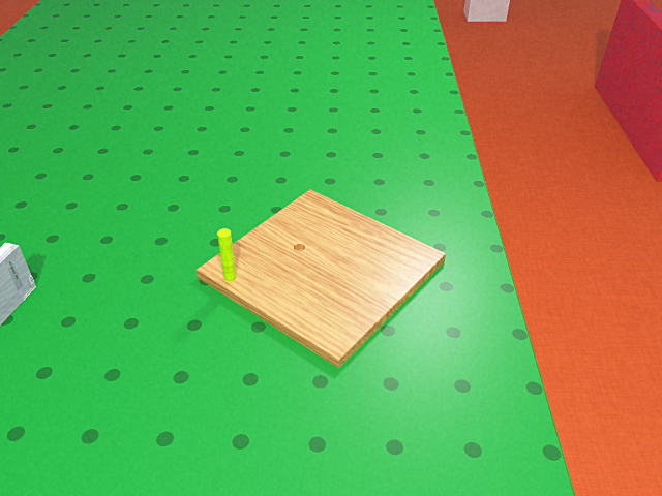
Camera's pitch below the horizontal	41 degrees
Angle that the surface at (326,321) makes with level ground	0 degrees
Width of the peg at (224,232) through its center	1.1 cm
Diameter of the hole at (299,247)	1.1 cm
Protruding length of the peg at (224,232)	5.0 cm
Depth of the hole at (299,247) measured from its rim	0.7 cm
